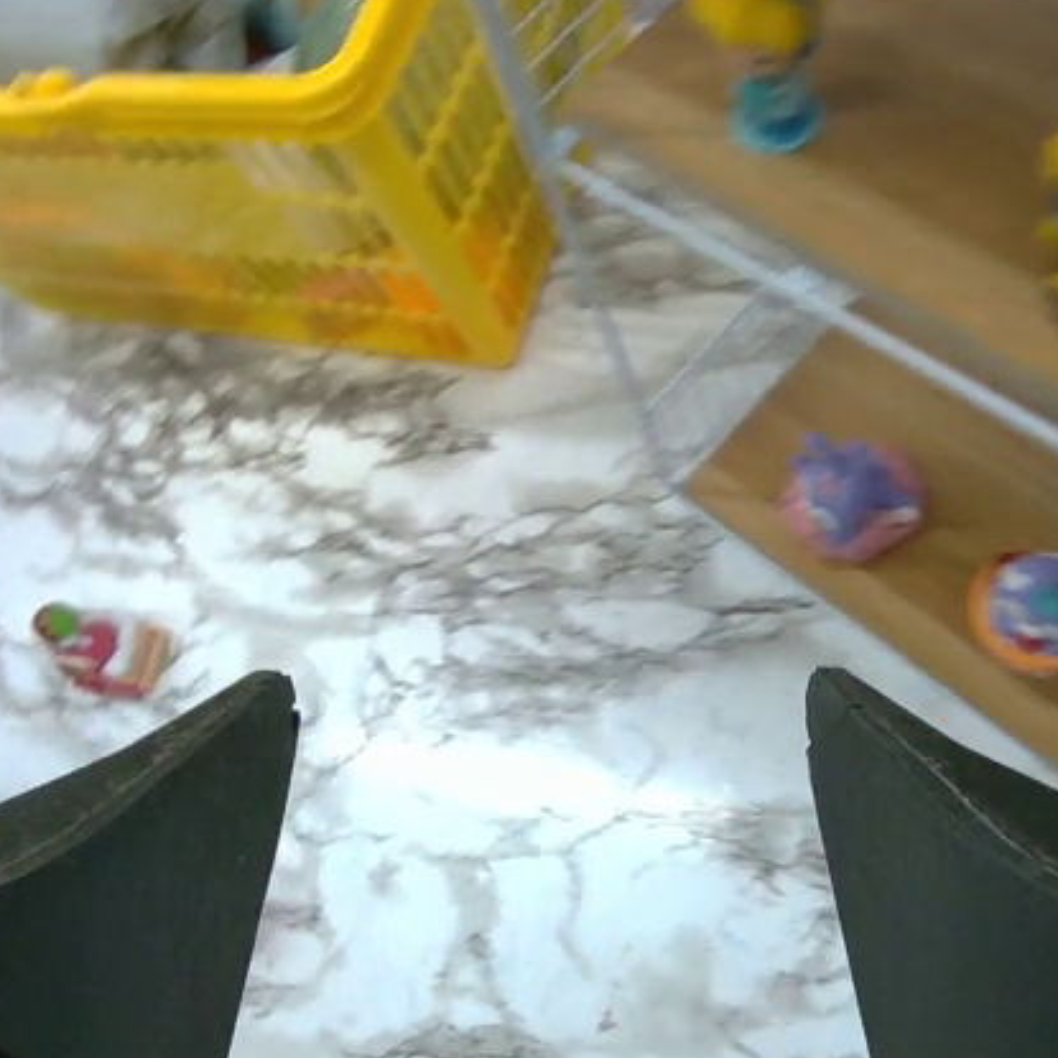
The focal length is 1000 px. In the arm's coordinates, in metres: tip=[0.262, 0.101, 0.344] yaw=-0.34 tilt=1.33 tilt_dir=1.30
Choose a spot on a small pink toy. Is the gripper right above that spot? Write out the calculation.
Small pink toy: pixel (850, 500)
Going straight down, the gripper lands at: (778, 916)
Offset right in the picture ≈ 0.051 m
Offset up in the picture ≈ 0.160 m
Picture right, in the arm's axes = (cos(yaw), sin(yaw)) = (cos(-0.34), sin(-0.34)) = (0.943, -0.333)
Picture up, in the arm's axes = (-sin(yaw), cos(yaw)) = (0.333, 0.943)
Move = offset right · picture right + offset up · picture up = 0.051 · (0.943, -0.333) + 0.160 · (0.333, 0.943) = (0.101, 0.134) m
Target = tip + move = (0.262, 0.101) + (0.101, 0.134) = (0.363, 0.235) m
Length of the move = √(0.101² + 0.134²) = 0.168 m
Lined up (within 0.02 m)? 0.168 ≥ 0.02, so no
